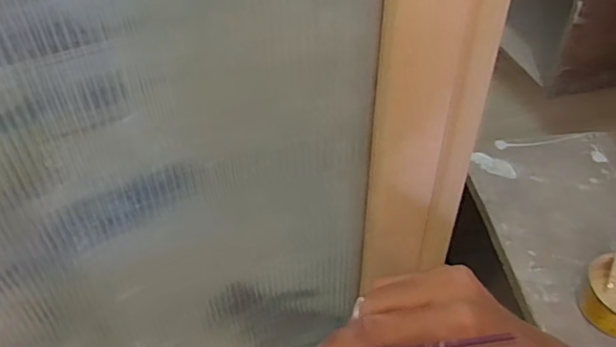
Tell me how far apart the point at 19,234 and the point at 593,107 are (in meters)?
1.431

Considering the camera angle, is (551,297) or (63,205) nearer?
(551,297)

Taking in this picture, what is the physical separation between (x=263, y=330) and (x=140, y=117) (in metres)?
0.560

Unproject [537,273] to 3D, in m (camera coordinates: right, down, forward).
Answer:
(0.274, 0.120, 0.657)

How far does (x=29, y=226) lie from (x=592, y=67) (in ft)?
4.263

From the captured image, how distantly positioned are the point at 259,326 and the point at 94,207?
1.442 ft

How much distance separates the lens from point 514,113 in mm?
1480

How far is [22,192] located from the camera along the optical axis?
1036 mm

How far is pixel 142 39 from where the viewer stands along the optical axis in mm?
1151

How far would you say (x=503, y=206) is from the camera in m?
0.735

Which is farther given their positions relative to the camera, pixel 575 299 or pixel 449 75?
pixel 575 299

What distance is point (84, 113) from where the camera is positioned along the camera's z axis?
107.6 centimetres

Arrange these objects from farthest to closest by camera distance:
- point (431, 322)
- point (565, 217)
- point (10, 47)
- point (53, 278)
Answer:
point (53, 278) → point (10, 47) → point (565, 217) → point (431, 322)

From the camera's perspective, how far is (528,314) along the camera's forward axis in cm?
63.1

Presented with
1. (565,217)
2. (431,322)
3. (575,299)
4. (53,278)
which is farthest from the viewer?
(53,278)

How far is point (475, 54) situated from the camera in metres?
0.373

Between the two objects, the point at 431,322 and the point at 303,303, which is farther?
the point at 303,303

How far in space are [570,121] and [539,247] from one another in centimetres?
89.7

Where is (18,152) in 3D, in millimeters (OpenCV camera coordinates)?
(-508, -37, 1017)

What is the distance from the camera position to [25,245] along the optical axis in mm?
1038

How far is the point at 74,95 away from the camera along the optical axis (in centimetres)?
104.3

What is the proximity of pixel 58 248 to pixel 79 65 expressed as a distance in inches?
13.37

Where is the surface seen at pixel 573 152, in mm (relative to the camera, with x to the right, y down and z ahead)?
(394, -31, 814)
